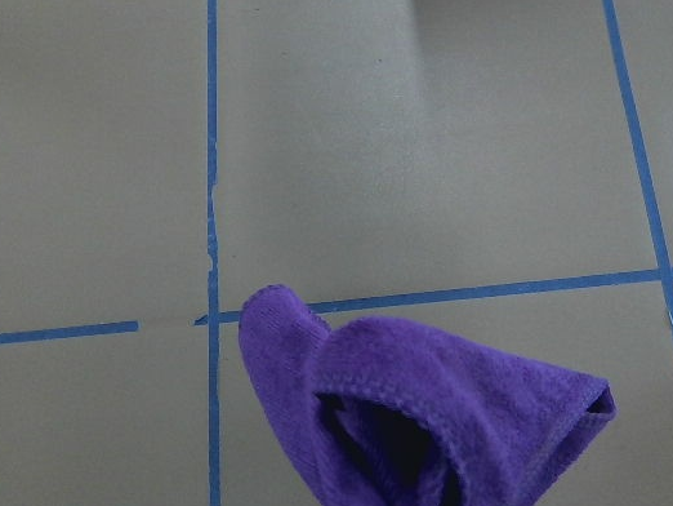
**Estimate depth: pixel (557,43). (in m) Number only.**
0.569

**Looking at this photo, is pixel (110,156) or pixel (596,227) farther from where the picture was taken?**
pixel (110,156)

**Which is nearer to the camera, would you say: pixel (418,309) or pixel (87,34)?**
pixel (418,309)

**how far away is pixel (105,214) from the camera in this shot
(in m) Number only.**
0.591

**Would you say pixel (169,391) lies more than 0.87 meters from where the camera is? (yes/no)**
no

